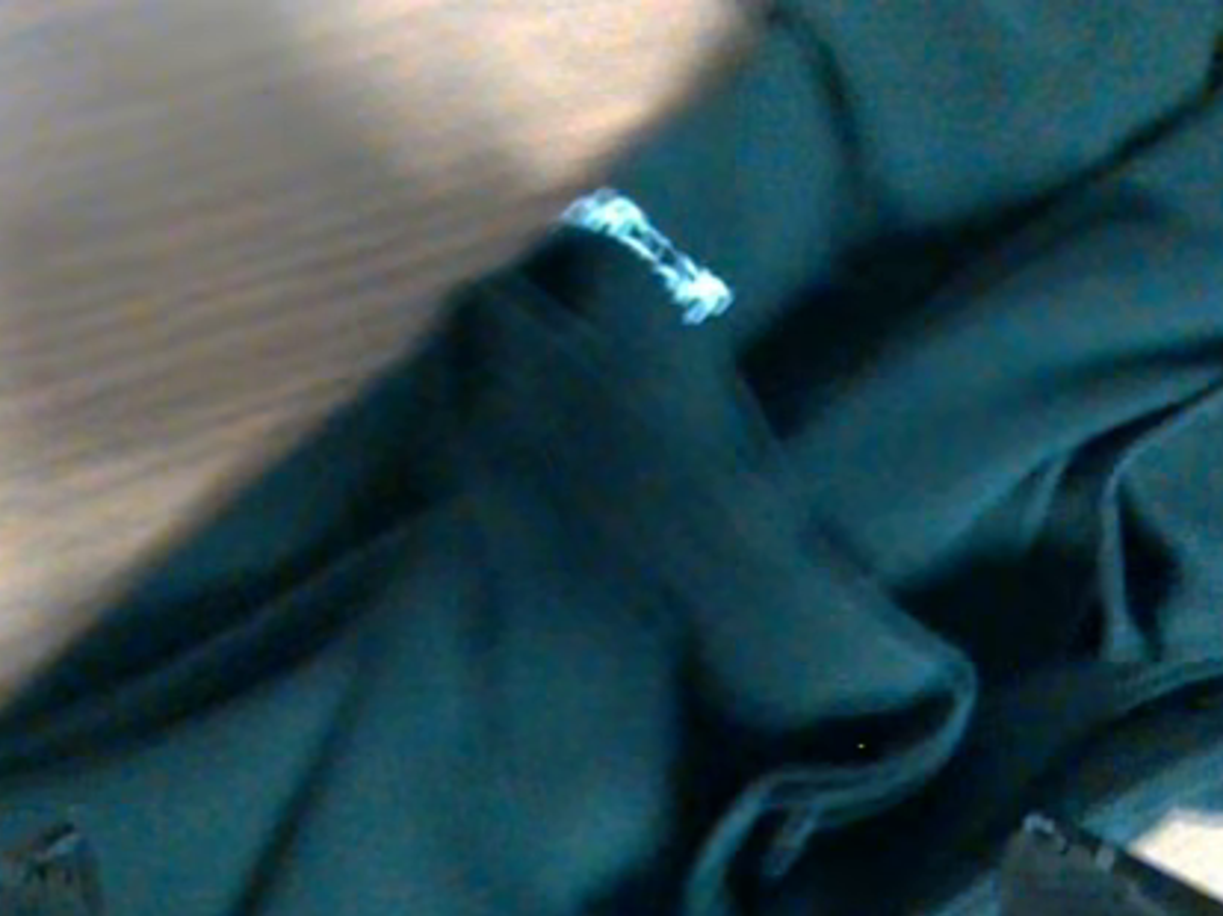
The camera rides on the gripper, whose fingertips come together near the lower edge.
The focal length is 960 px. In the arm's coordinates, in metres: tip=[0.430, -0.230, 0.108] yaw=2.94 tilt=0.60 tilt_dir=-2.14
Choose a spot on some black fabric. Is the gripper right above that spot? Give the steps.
Black fabric: at (550, 749)
Spot straight below the gripper: (429, 749)
Offset right in the picture ≈ 0.025 m
Offset up in the picture ≈ 0.000 m
Picture right, in the arm's axes = (cos(yaw), sin(yaw)) = (cos(2.94), sin(2.94)) = (-0.980, 0.200)
Picture up, in the arm's axes = (-sin(yaw), cos(yaw)) = (-0.200, -0.980)
Move = offset right · picture right + offset up · picture up = 0.025 · (-0.980, 0.200) + 0.000 · (-0.200, -0.980) = (-0.025, 0.005) m
Target = tip + move = (0.430, -0.230) + (-0.025, 0.005) = (0.405, -0.225) m
Distance to move = √((-0.025)² + 0.005²) = 0.025 m
Lined up (within 0.02 m)? 0.025 ≥ 0.02, so no
